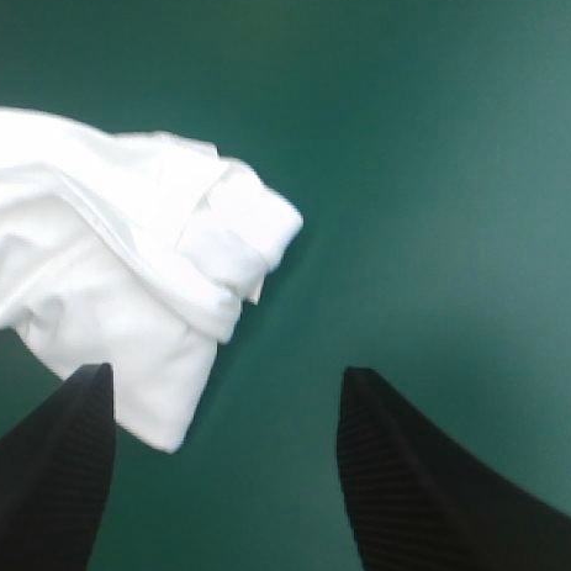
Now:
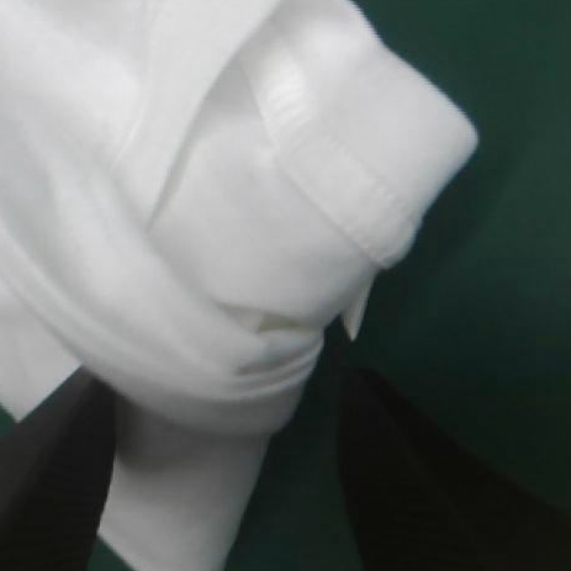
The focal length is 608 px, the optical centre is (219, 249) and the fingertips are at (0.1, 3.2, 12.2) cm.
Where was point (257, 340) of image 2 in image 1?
[225, 293]
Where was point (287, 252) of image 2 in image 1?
[235, 259]
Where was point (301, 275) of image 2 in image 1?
[241, 269]
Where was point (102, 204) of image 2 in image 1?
[153, 239]
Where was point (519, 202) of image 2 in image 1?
[317, 248]
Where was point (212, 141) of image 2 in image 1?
[195, 220]
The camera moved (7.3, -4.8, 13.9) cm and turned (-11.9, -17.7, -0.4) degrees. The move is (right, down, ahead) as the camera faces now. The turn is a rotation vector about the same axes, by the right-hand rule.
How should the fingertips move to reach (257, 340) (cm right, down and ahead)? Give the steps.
Match in image 1: (225, 293)
Lens distortion: small
With the camera's turn undone = (225, 293) rotated by (11.9, 17.7, 0.4) degrees = (421, 165)
Parallax in y = 165 - 340 = -175 px
Pixels from centre = 165 - 249 = -84 px
Depth = (focal length * move down - pixels from centre * move ahead) / parallax = (608 * (-4.8) - (-84) * 13.9) / (-175) = (-2918.4 - (-1167.6)) / (-175) = -1750.8 / (-175) = 10.0 cm
Right of the camera = (x - centre x) * depth / focal length = (257 - 219) * 10.0 / 608 = 0.6 cm
Down from the camera = (y - centre y) * depth / focal length = (340 - 249) * 10.0 / 608 = 1.5 cm
Offset = (right, down, depth) - fingertips = (0.6, 1.5, 10.0) - (0.1, 3.2, 12.2) = (0.5, -1.7, -2.2) cm
Between the fingers? no
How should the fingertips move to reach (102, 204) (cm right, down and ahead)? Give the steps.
Match in image 1: (153, 239)
Lens distortion: small
With the camera's turn undone = (153, 239) rotated by (11.9, 17.7, 0.4) degrees = (345, 108)
Parallax in x = 345 - 102 = 243 px
Pixels from centre = 345 - 219 = 126 px
Depth = (focal length * move right - pixels from centre * move ahead) / parallax = (608 * 7.3 - 126 * 13.9) / 243 = (4438.4 - 1751.4) / 243 = 2687 / 243 = 11.1 cm
Right of the camera = (x - centre x) * depth / focal length = (102 - 219) * 11.1 / 608 = -2.1 cm
Down from the camera = (y - centre y) * depth / focal length = (204 - 249) * 11.1 / 608 = -0.8 cm
Offset = (right, down, depth) - fingertips = (-2.1, -0.8, 11.1) - (0.1, 3.2, 12.2) = (-2.2, -4.0, -1.1) cm
Between the fingers? no
